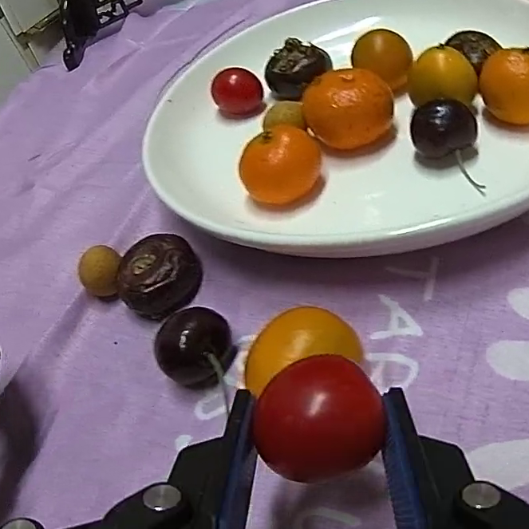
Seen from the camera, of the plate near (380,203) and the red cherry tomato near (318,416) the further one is the plate.
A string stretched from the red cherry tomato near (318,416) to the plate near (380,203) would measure 13.1 cm.
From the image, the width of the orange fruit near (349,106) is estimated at 4.3 cm.
